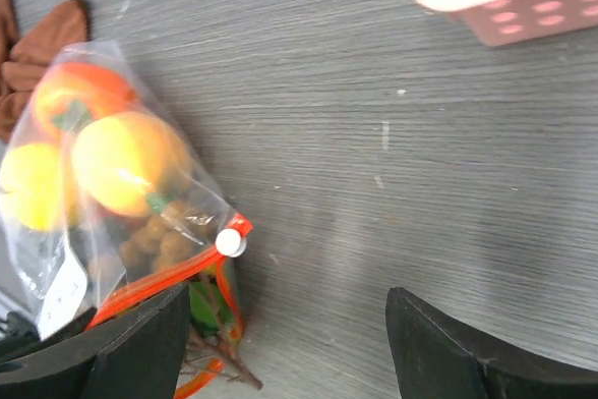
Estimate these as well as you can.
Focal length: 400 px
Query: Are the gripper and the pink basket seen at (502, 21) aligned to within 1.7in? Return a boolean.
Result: false
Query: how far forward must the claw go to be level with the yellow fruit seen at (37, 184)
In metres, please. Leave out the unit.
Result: 0.172
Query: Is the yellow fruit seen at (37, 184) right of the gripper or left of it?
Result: left
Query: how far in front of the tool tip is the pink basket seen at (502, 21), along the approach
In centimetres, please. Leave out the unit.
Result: 9.3
